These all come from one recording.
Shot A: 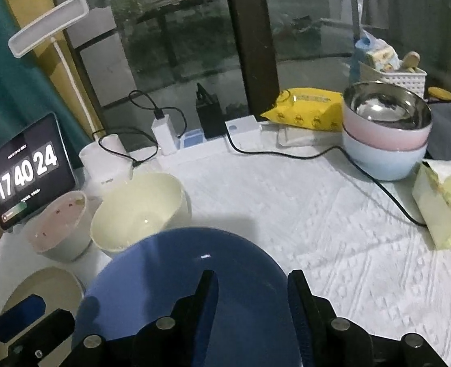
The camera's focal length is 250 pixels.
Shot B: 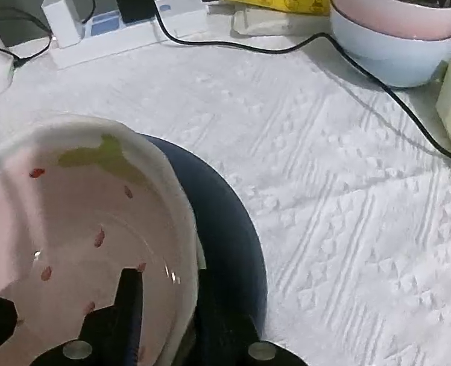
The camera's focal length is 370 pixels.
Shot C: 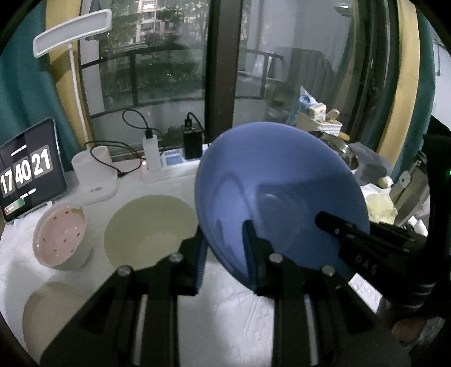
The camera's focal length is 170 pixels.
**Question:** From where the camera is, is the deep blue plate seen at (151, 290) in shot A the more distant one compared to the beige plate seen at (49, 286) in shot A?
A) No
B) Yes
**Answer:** A) No

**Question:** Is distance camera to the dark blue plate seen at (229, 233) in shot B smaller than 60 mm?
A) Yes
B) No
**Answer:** B) No

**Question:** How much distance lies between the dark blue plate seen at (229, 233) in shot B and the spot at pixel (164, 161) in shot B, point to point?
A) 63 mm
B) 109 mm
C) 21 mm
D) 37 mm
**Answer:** D) 37 mm

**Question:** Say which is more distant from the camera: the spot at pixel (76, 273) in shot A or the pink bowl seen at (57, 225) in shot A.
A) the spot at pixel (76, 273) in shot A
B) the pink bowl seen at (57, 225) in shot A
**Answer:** B) the pink bowl seen at (57, 225) in shot A

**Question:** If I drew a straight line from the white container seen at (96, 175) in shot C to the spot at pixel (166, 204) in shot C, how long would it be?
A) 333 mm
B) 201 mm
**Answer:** B) 201 mm

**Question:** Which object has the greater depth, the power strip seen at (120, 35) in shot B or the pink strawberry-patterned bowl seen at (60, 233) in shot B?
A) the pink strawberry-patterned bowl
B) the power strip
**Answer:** B) the power strip

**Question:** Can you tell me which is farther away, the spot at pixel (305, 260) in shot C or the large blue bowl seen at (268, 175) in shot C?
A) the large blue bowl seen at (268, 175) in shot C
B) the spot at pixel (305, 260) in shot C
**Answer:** A) the large blue bowl seen at (268, 175) in shot C

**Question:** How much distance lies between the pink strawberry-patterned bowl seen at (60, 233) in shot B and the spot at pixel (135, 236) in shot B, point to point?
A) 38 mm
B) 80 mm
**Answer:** A) 38 mm

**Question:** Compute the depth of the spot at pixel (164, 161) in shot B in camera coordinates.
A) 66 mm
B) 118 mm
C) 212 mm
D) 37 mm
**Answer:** B) 118 mm

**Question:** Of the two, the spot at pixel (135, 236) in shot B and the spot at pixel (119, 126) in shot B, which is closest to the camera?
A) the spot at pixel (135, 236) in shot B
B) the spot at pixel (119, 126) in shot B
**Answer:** B) the spot at pixel (119, 126) in shot B

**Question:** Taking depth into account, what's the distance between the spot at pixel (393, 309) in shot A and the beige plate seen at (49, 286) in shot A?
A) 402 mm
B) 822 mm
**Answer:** A) 402 mm

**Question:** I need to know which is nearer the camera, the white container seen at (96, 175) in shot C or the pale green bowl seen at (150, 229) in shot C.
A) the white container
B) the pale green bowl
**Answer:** B) the pale green bowl

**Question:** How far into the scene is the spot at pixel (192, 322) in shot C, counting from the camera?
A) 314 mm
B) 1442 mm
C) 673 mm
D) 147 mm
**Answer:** D) 147 mm

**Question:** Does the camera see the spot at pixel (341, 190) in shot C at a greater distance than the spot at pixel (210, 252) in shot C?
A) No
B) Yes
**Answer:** A) No

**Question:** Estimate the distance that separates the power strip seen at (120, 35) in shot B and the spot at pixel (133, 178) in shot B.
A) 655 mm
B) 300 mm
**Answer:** B) 300 mm

